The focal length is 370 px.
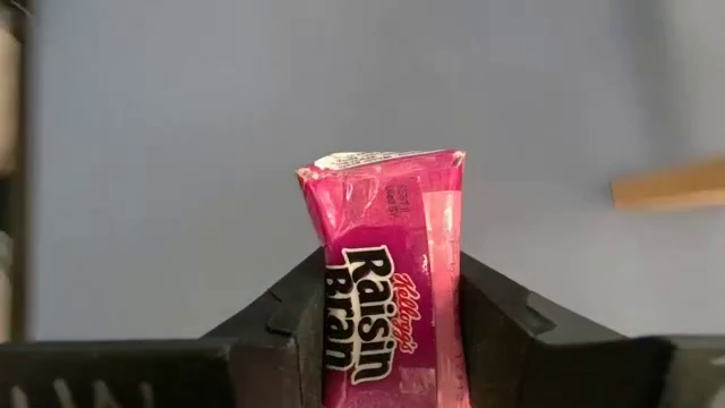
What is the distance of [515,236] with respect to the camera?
251 millimetres

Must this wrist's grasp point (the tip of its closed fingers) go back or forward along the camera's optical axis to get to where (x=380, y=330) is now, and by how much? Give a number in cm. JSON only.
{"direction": "back", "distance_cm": 2.6}

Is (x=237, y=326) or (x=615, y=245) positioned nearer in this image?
(x=237, y=326)

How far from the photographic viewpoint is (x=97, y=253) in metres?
0.259

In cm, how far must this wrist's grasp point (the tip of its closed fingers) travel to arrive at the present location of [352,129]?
16.9

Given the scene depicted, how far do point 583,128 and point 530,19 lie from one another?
0.290 feet

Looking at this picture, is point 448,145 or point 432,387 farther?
point 448,145

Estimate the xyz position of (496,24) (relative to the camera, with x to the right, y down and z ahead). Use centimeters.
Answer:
(10.0, -12.9, 26.8)

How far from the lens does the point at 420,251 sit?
8.4cm

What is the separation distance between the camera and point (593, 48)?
26.4 centimetres

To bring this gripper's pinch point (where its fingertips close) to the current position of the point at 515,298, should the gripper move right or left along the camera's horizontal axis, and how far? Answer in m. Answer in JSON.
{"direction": "right", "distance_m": 0.021}

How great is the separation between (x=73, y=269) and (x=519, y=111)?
13.22 inches

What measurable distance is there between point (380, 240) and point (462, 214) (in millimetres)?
182

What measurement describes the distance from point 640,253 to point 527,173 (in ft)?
0.301

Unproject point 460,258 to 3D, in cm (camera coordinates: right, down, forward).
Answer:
(2.5, 1.5, 9.3)

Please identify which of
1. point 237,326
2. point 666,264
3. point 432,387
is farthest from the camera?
point 666,264

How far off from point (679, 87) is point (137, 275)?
1.326ft

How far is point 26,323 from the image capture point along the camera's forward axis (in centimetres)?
25.5

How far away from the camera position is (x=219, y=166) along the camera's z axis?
26.3 centimetres

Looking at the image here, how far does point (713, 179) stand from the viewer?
181mm

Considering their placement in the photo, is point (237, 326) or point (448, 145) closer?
point (237, 326)

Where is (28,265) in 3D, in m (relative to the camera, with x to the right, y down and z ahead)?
(-0.236, 0.046, 0.259)

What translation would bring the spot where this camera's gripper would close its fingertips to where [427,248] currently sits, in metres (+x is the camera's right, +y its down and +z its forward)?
(0.005, -0.008, -0.025)

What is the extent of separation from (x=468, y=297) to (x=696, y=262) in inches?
10.16

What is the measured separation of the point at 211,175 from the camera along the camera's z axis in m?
0.263

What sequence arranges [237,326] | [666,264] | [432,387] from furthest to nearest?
[666,264] → [432,387] → [237,326]

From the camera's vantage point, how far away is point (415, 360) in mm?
83
